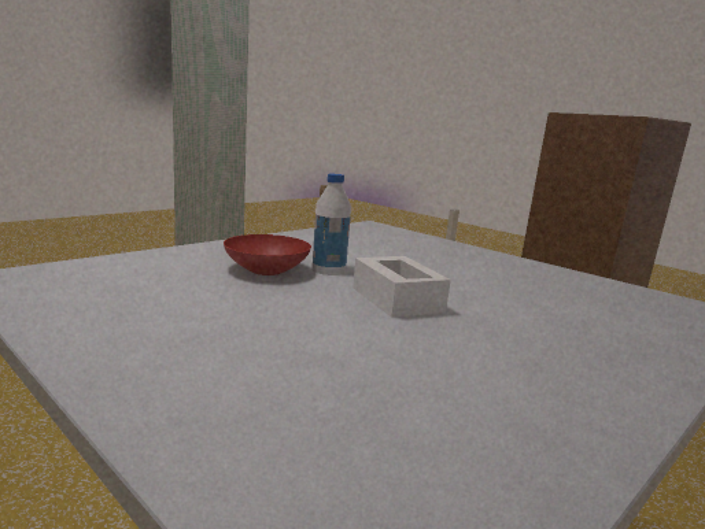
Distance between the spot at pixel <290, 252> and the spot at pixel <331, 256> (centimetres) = 9.2
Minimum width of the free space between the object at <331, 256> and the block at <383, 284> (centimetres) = 7.6
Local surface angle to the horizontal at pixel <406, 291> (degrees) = 90
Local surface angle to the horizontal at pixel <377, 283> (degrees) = 89
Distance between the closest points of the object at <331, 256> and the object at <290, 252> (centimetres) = 0.8
